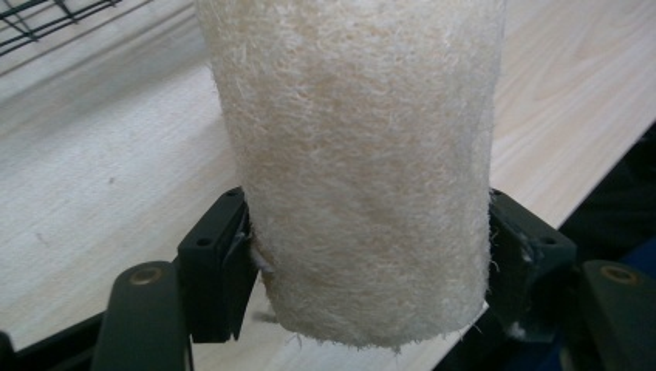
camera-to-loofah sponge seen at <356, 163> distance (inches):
2.1
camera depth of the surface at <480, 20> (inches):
2.0
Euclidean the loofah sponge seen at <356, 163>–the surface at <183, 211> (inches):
3.8
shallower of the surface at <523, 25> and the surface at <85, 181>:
surface at <85, 181>
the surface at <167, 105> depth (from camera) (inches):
5.0
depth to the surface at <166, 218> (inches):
5.0
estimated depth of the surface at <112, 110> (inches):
4.8
